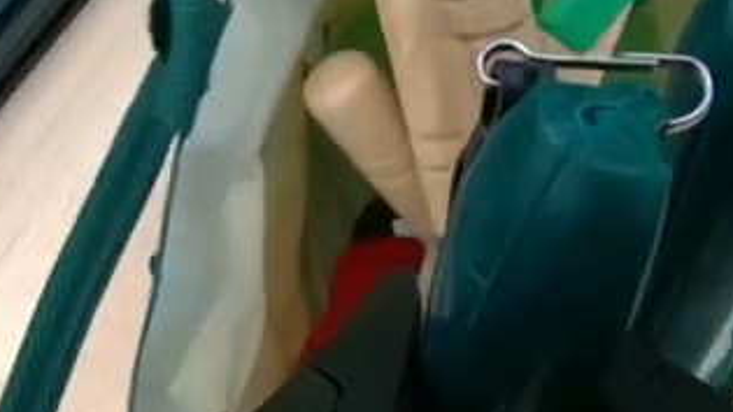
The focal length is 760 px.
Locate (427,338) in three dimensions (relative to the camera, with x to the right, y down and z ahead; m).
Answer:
(0.006, 0.014, 0.082)

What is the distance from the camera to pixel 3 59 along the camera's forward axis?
27.8 cm

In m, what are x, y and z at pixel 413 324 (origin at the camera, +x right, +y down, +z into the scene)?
(0.005, 0.013, 0.085)

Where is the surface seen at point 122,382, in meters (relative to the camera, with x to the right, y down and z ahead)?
(-0.089, 0.064, 0.278)

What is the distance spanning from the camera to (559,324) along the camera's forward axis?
2.75 inches

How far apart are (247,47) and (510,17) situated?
48mm

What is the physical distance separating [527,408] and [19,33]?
26.2cm

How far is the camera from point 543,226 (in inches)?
2.59

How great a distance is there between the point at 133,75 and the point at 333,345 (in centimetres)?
23.5

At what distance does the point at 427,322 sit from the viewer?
0.082 m

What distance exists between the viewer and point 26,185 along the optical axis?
0.285 meters

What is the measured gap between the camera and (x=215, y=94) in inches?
5.37

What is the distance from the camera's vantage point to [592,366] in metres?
0.071

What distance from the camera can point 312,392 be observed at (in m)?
0.070

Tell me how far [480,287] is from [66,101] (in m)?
0.255

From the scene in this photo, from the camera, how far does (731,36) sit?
3.03 inches

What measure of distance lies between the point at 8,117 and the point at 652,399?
28.0cm

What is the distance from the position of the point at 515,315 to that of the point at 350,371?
1.7 centimetres
